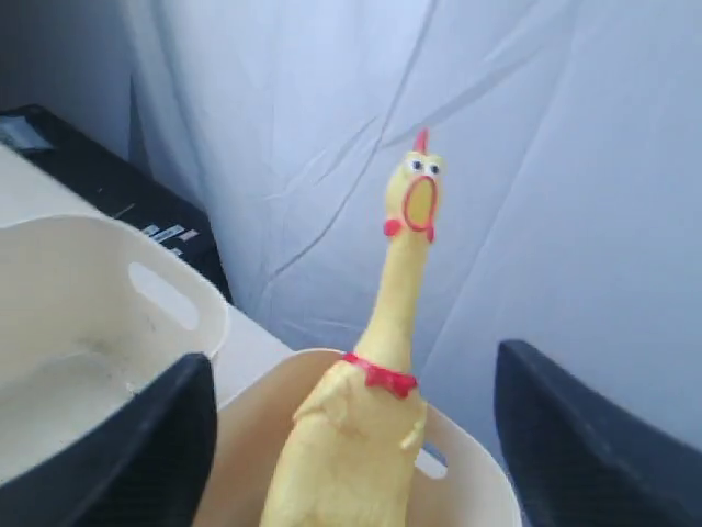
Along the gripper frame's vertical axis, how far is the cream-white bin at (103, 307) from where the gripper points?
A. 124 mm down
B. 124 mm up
A
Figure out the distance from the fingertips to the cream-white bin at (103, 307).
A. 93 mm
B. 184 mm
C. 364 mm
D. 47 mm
C
